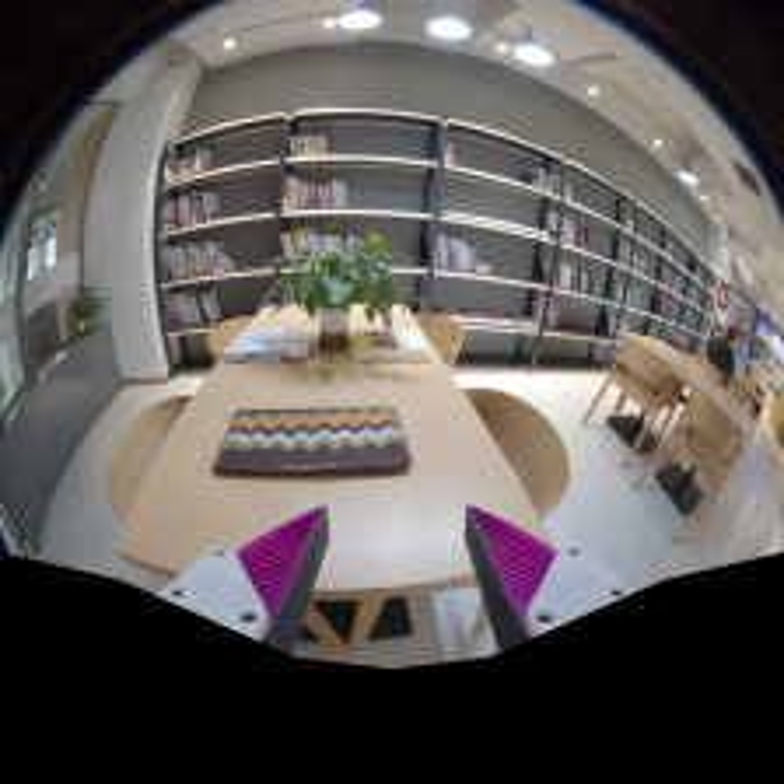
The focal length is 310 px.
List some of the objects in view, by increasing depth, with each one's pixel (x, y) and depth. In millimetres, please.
1. green potted plant: [323, 285]; 722 mm
2. wooden chair: [523, 435]; 734 mm
3. book: [253, 344]; 856 mm
4. book: [365, 344]; 881 mm
5. wooden chair: [222, 334]; 1161 mm
6. wooden chair: [449, 337]; 1283 mm
7. black metal bookshelf: [582, 264]; 2399 mm

